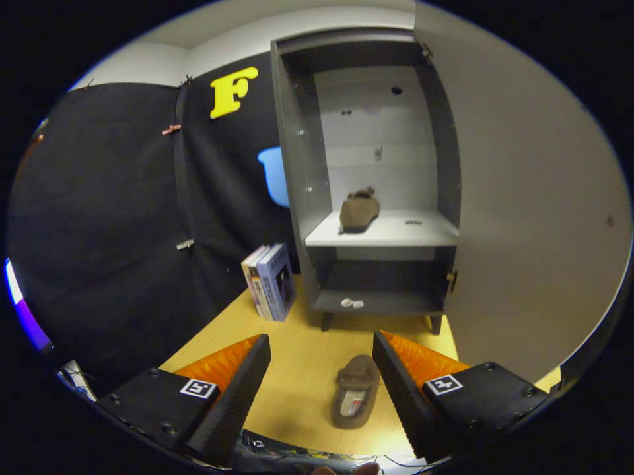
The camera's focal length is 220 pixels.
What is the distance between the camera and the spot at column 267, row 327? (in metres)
0.687m.
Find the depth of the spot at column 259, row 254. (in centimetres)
73.8cm.
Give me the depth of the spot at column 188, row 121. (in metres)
0.877m.
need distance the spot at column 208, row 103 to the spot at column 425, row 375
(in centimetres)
135.6cm.
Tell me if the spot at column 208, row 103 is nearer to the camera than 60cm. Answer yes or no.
No.
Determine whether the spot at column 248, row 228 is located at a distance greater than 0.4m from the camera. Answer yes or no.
Yes.
